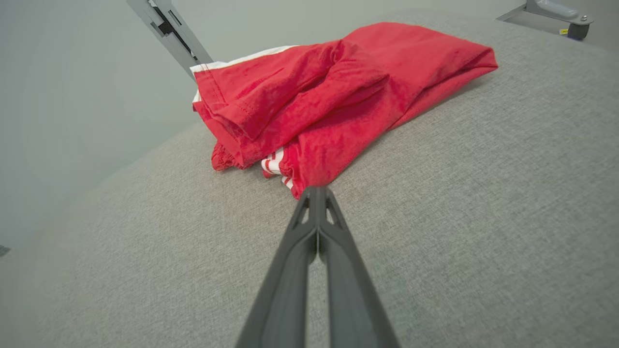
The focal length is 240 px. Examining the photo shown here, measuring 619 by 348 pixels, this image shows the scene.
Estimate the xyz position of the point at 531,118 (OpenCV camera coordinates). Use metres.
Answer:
(0.154, -0.037, 0.158)

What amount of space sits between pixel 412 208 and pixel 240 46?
0.607 m

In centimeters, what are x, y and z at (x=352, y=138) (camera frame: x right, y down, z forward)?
(3.3, -2.5, 18.1)

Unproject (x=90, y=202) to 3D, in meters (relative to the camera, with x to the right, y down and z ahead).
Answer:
(-0.341, 0.049, 0.362)

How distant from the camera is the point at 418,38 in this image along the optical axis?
8.74 inches

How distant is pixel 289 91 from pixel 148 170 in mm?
257

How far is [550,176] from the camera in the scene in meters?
0.133

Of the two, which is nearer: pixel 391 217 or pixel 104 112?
pixel 391 217

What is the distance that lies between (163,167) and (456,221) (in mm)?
325

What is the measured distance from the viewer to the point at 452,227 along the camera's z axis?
136 millimetres

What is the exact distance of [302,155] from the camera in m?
0.177

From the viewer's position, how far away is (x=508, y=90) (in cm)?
17.9

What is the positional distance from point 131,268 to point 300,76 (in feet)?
0.750

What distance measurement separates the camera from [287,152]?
0.195 m

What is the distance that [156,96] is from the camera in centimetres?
61.7

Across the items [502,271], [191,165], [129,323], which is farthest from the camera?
[191,165]

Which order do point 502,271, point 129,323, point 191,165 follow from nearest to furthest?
1. point 502,271
2. point 129,323
3. point 191,165

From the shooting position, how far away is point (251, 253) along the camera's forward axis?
0.174m

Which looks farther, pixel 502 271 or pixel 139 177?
pixel 139 177

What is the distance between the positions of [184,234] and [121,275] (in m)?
0.075

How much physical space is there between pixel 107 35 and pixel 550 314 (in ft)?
2.561

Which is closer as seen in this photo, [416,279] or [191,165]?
[416,279]

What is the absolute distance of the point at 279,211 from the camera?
0.185 metres
